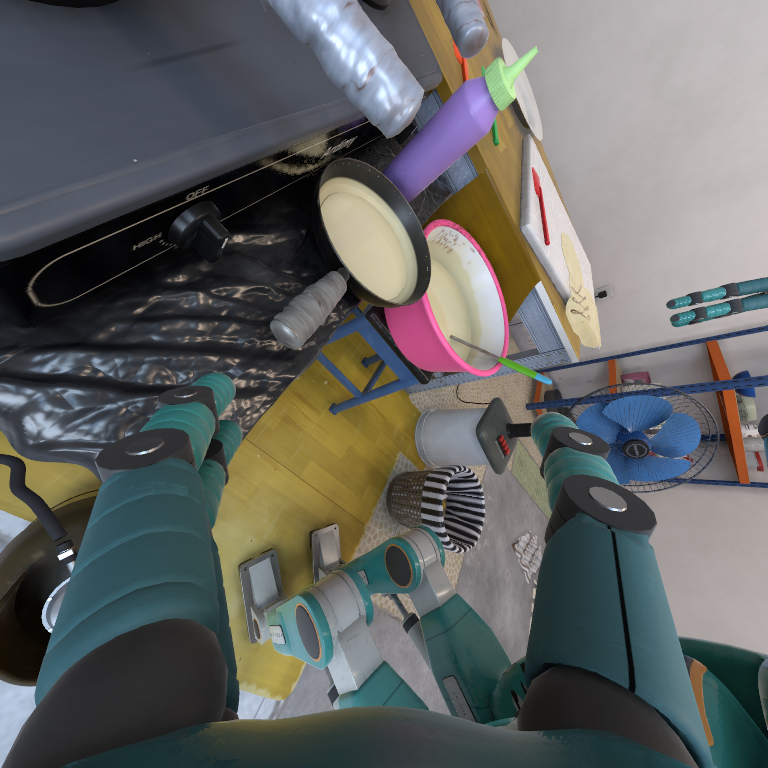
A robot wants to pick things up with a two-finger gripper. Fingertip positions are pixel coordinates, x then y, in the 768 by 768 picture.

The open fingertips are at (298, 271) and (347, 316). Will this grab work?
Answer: Yes

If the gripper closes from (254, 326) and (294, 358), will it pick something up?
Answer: No

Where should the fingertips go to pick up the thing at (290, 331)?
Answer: [[284, 291], [325, 332]]

